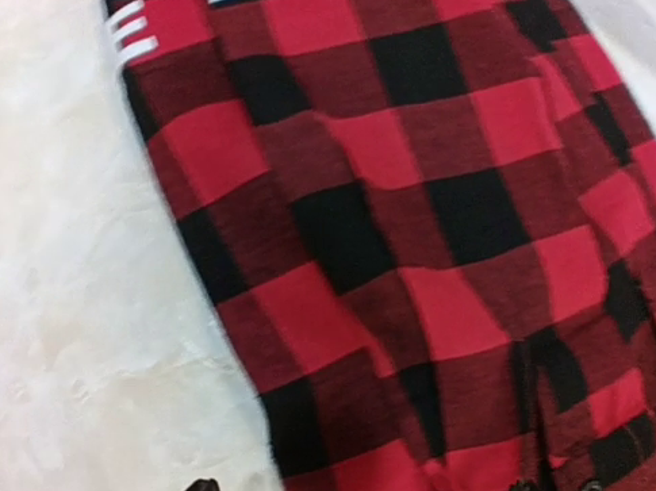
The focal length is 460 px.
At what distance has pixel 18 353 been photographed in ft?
0.530

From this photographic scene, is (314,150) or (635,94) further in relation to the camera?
(635,94)

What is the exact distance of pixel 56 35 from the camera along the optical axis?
204mm

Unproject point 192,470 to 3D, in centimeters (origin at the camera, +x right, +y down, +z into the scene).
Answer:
(-5.4, 8.5, 15.8)

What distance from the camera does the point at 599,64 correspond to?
230 millimetres

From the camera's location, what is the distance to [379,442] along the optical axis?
0.159 metres

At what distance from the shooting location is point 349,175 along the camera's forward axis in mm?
181

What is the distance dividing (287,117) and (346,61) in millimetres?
38

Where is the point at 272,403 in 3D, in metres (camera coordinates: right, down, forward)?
(-0.021, 0.057, 0.161)

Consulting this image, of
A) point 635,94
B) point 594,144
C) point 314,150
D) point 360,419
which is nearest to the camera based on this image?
point 360,419

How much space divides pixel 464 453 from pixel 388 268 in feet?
0.250

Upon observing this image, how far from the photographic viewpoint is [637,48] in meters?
0.252

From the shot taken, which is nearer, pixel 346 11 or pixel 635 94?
pixel 346 11

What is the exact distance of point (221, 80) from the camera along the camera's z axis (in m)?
0.188

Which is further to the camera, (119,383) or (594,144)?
(594,144)

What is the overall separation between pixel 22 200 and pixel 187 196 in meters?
0.084

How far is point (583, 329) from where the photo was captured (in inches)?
6.83

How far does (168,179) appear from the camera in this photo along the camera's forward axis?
178 mm

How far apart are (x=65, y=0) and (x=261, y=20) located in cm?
12.7

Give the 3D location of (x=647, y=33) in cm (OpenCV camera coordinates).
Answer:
(23.2, -16.3, 26.0)

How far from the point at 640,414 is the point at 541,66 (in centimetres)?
17.9

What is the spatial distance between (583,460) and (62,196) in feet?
0.810

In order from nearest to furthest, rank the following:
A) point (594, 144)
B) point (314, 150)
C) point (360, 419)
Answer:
point (360, 419) < point (314, 150) < point (594, 144)
